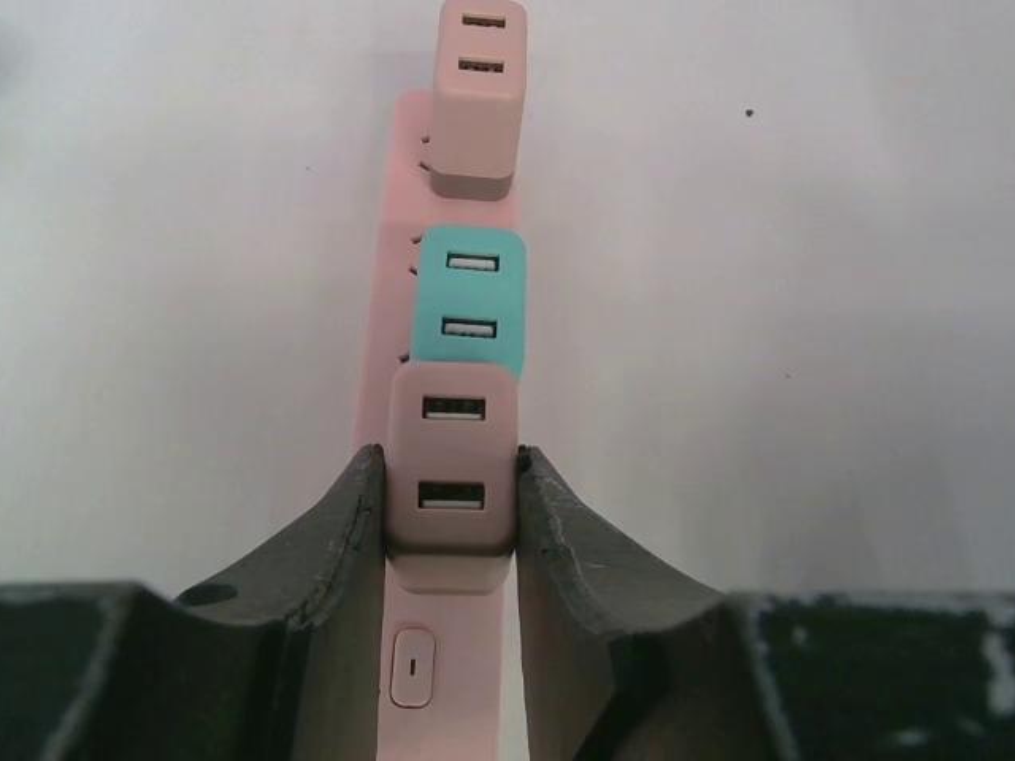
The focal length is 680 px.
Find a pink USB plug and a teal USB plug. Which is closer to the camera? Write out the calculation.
Pink USB plug: at (479, 165), depth ≈ 19.9 cm
Teal USB plug: at (474, 257), depth ≈ 15.7 cm
Compare the depths: 15.7 < 19.9
Closer: teal USB plug
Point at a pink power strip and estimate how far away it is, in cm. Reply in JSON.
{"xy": [441, 627], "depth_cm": 16.8}
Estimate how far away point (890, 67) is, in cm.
28.9
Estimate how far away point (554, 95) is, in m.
0.275
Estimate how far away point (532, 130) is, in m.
0.268
